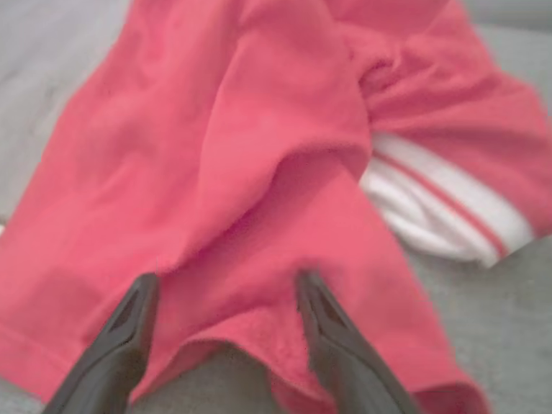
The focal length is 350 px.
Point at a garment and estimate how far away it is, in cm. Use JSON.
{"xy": [281, 88], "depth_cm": 13.4}
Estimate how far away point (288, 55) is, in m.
0.137
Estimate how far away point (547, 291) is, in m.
0.122
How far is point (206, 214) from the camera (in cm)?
10.9
